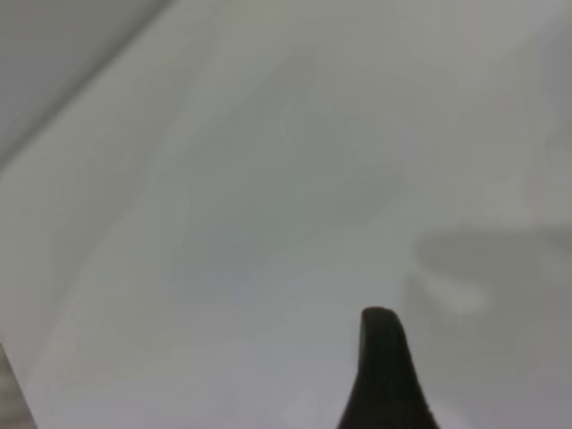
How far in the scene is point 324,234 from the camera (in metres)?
0.360

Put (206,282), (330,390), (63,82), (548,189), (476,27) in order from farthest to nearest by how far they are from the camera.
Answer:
(63,82) → (206,282) → (330,390) → (476,27) → (548,189)

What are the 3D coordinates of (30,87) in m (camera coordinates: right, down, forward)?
(-0.219, -0.112, 0.463)

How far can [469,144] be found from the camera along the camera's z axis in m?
0.327

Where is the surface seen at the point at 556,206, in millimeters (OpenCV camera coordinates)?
(147, -8, 307)

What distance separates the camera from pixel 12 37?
0.426 m

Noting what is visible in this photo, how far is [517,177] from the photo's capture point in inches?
12.43

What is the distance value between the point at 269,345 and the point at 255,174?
118 millimetres

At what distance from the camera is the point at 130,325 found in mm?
417

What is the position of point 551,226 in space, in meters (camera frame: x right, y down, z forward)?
(0.144, 0.003, 0.307)

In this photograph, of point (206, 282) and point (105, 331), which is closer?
point (206, 282)

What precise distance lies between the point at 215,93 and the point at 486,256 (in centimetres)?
21.9

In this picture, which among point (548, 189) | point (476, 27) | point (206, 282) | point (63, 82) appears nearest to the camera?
point (548, 189)

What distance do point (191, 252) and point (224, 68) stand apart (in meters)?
0.136

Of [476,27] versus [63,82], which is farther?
[63,82]

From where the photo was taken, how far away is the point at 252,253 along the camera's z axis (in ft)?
1.246

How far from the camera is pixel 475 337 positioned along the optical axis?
32.0 cm

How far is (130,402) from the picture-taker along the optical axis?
16.26 inches

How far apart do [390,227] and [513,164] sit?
80 millimetres

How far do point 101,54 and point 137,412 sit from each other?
0.288 m

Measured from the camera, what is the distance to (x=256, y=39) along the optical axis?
1.281 ft

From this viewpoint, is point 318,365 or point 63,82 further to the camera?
point 63,82

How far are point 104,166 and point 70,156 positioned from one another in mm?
37
